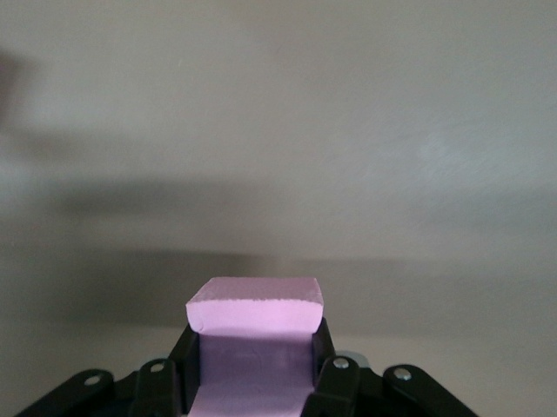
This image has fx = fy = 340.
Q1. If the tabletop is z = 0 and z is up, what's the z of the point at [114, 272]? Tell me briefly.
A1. It's 0.0 cm up.

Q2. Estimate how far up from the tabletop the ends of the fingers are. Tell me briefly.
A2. The drop is 11.6 cm.

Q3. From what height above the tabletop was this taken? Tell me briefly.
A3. The camera is at 27.4 cm.

